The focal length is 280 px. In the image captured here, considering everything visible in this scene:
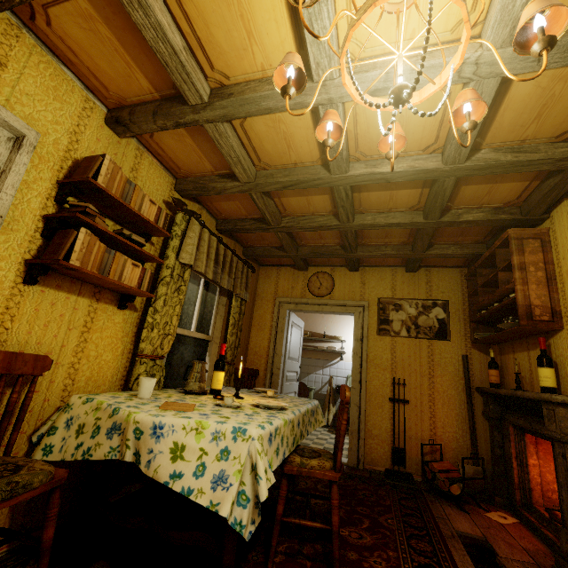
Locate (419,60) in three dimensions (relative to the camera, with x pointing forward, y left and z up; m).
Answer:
(1.50, -0.72, 1.18)

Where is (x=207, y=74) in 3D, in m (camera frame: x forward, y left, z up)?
(1.82, 0.49, 1.34)

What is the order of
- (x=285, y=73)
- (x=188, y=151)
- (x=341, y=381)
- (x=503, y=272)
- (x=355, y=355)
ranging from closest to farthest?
1. (x=285, y=73)
2. (x=188, y=151)
3. (x=503, y=272)
4. (x=355, y=355)
5. (x=341, y=381)

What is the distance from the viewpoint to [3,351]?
1468 mm

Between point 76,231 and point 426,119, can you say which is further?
point 426,119

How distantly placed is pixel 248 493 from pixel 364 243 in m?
3.24

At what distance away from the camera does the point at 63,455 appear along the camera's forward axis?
1.56m

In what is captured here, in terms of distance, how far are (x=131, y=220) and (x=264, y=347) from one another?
120 inches

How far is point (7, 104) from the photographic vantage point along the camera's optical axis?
1.58 m

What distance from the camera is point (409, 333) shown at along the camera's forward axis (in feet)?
13.6

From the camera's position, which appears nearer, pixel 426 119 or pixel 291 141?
pixel 426 119

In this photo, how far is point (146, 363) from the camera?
95.2 inches

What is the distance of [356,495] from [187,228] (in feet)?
10.5

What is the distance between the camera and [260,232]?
3934mm

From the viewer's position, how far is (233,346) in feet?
12.9

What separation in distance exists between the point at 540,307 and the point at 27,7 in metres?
4.14

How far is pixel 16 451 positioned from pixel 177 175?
96.7 inches

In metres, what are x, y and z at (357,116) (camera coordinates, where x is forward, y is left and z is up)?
(1.99, -0.51, 1.17)

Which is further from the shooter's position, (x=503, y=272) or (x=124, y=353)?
(x=503, y=272)

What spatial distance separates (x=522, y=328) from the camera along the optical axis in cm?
257

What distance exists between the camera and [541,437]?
2736mm

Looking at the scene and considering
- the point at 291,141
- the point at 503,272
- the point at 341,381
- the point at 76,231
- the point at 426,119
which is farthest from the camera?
the point at 341,381

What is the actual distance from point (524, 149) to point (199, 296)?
10.8 feet
